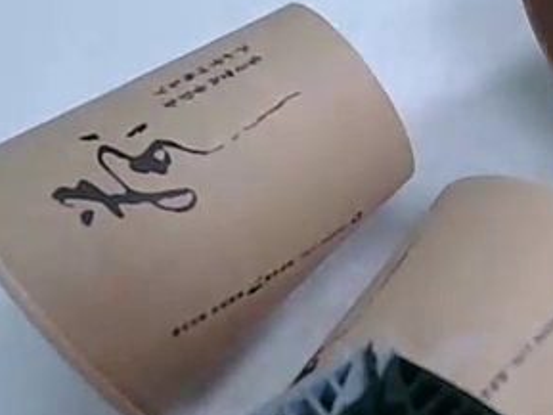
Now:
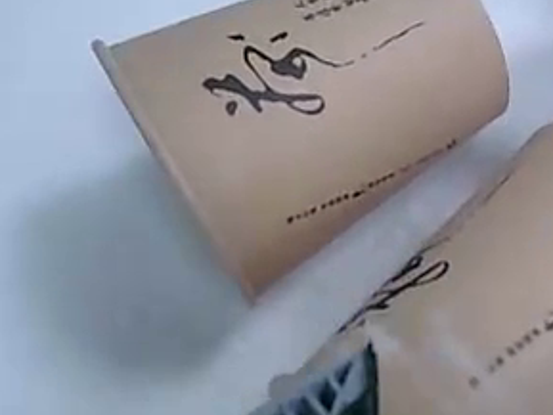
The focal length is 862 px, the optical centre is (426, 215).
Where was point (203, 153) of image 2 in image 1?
[58, 274]
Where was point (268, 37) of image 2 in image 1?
[125, 132]
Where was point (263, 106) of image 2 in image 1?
[124, 210]
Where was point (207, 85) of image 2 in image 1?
[58, 195]
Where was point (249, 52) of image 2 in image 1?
[104, 152]
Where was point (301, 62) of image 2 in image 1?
[164, 154]
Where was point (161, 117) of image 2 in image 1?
[3, 240]
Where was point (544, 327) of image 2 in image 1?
out of view
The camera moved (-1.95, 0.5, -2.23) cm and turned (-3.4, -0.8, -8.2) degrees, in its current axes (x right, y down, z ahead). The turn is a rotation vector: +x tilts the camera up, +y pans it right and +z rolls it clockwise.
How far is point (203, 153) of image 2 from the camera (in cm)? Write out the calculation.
Same point in image 1: (58, 274)
Lens distortion: small
Without the rotation = (58, 274) rotated by (3.4, 0.8, 8.2) degrees = (71, 171)
Shift in x = 71 − 203 = -132 px
Pixels from centre = 71 − 426 = -355 px
Depth = (focal length × move right − pixels from centre × move ahead) / shift = (862 × (-1.95) − (-355) × (-2.23)) / (-132) = (-1680.9 − 791.65) / (-132) = -2472.55 / (-132) = 18.7 cm
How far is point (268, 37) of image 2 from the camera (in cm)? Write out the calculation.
Same point in image 1: (125, 132)
Lens distortion: small
Without the rotation = (125, 132) rotated by (3.4, 0.8, 8.2) degrees = (154, 39)
Shift in x = 154 − 268 = -114 px
Pixels from centre = 154 − 426 = -272 px
Depth = (focal length × move right − pixels from centre × move ahead) / shift = (862 × (-1.95) − (-272) × (-2.23)) / (-114) = (-1680.9 − 606.56) / (-114) = -2287.46 / (-114) = 20.1 cm
